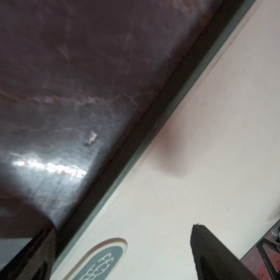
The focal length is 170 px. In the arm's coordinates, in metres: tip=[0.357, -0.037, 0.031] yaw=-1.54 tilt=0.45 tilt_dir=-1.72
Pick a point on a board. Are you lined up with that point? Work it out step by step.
Board: pixel (227, 143)
Spot straight below the gripper: (114, 213)
Error right in the picture ≈ 0.081 m
Error up in the picture ≈ 0.027 m
Picture right, in the arm's axes = (cos(yaw), sin(yaw)) = (cos(-1.54), sin(-1.54)) = (0.031, -1.000)
Picture up, in the arm's axes = (-sin(yaw), cos(yaw)) = (1.000, 0.031)
Move = error right · picture right + error up · picture up = 0.081 · (0.031, -1.000) + 0.027 · (1.000, 0.031) = (0.030, -0.080) m
Goal = tip + move = (0.357, -0.037) + (0.030, -0.080) = (0.387, -0.117) m
Length of the move = √(0.030² + (-0.080)²) = 0.085 m
Lined up (within 0.02 m)? 0.085 ≥ 0.02, so no
